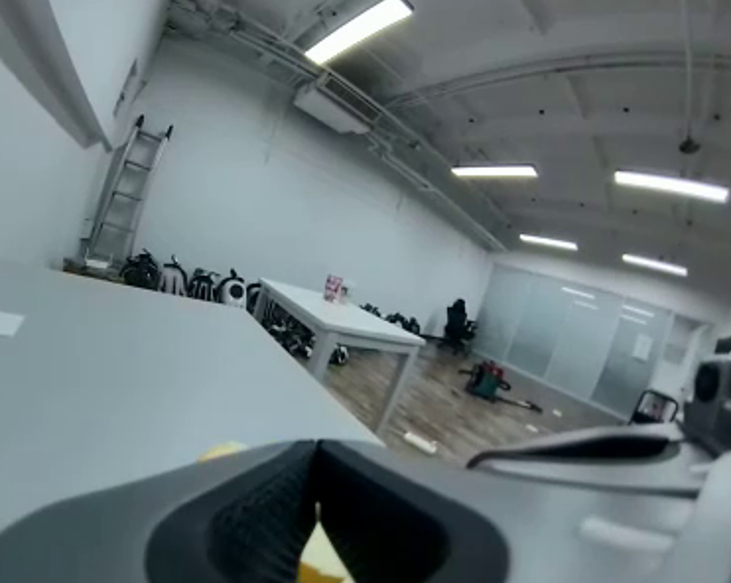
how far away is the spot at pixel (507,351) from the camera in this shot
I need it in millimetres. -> Somewhere near 6157 millimetres.
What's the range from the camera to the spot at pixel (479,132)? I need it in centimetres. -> 409.3 centimetres or so.
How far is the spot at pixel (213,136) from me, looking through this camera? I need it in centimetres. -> The spot at pixel (213,136) sits about 288.4 centimetres away.
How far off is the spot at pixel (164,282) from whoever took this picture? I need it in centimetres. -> That's 238.8 centimetres.
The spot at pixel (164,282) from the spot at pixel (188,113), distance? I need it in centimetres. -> The distance is about 196.2 centimetres.
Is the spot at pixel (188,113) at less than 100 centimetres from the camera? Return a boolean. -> false
